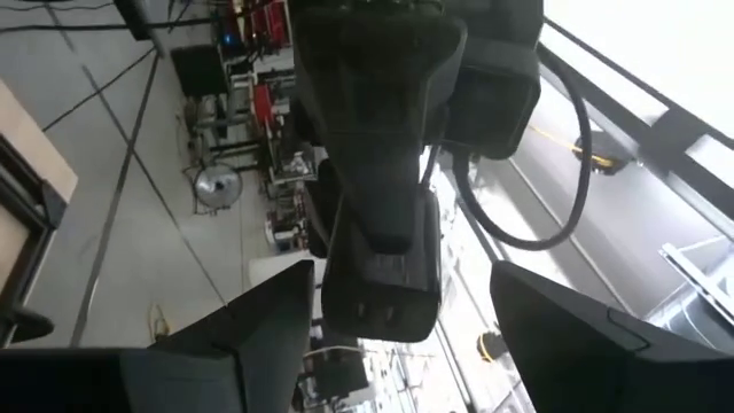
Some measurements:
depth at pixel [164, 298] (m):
3.066
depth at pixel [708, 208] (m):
1.905
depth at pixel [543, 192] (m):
3.495
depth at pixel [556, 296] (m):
0.080
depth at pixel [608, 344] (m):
0.062
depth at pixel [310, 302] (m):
0.102
